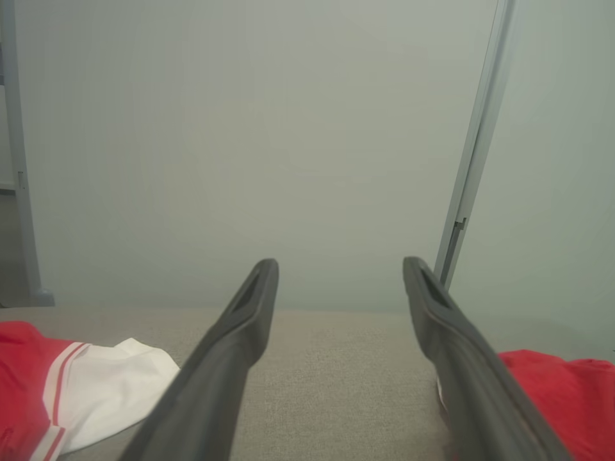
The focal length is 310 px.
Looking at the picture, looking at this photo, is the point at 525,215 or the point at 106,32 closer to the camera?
the point at 106,32

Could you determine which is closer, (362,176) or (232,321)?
(232,321)

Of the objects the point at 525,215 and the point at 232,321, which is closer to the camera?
the point at 232,321

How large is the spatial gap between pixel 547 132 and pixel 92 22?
1.016 m

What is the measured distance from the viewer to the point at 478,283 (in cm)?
84.6

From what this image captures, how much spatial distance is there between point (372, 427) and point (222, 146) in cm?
59.0

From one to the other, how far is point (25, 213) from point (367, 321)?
28.24 inches

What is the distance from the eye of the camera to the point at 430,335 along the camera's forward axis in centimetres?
7.6

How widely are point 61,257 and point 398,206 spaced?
29.80 inches

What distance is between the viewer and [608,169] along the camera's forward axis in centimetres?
77.7

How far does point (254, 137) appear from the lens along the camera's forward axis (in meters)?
0.687

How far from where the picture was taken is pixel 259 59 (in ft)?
2.125

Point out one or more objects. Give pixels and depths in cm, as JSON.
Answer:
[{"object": "crumpled garment", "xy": [589, 397], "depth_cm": 17.1}]

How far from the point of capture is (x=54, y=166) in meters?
0.666

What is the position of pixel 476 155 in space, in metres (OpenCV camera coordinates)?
(0.417, -0.188, 0.742)

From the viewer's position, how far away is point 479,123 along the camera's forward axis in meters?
0.722

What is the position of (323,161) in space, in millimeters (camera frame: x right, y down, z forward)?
(38, -156, 714)

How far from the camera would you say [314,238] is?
0.760 m
